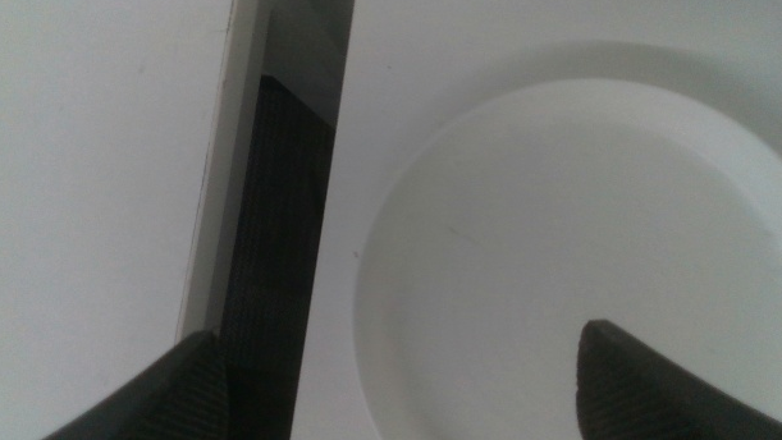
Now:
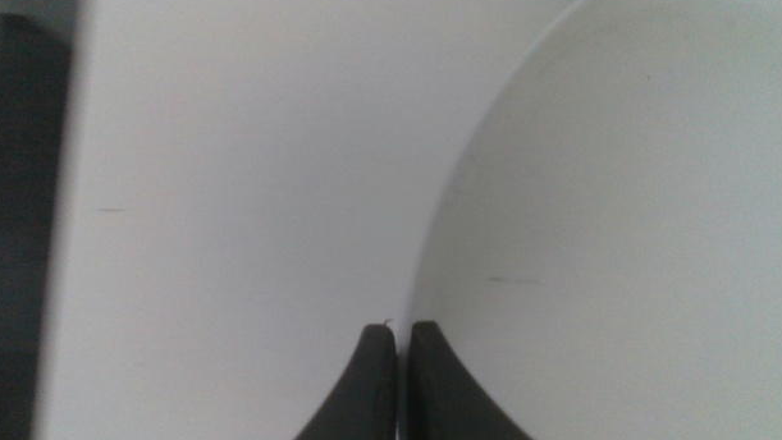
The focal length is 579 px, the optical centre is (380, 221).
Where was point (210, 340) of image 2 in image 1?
[425, 368]
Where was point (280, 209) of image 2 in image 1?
[506, 248]
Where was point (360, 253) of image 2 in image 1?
[584, 304]
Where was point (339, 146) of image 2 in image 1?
[573, 191]
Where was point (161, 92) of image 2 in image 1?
[408, 131]
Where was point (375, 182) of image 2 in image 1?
[608, 231]
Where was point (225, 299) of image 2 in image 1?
[443, 331]
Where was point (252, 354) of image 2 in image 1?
[463, 390]
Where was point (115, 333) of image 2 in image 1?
[342, 346]
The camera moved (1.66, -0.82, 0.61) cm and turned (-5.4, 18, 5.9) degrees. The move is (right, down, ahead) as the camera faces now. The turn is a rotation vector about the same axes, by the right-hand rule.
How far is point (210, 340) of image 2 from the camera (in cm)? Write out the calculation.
Same point in image 1: (425, 368)
Lens distortion: small
Corrected for the turn = (425, 368) rotated by (5.4, -18, -5.9) degrees = (254, 317)
Disparity in x = 254 − 210 = 44 px
Pixels from centre = 254 − 380 = -126 px
Depth = (focal length × move right − pixels from centre × move ahead) / disparity = (579 × 1.66 − (-126) × 0.61) / 44 = (961.14 − (-76.86)) / 44 = 1038 / 44 = 23.6 cm
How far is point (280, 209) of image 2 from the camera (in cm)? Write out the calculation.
Same point in image 1: (506, 248)
Lens distortion: small
Corrected for the turn = (506, 248) rotated by (5.4, -18, -5.9) degrees = (321, 190)
Disparity in x = 321 − 280 = 41 px
Pixels from centre = 321 − 380 = -59 px
Depth = (focal length × move right − pixels from centre × move ahead) / disparity = (579 × 1.66 − (-59) × 0.61) / 41 = (961.14 − (-35.99)) / 41 = 997.13 / 41 = 24.3 cm
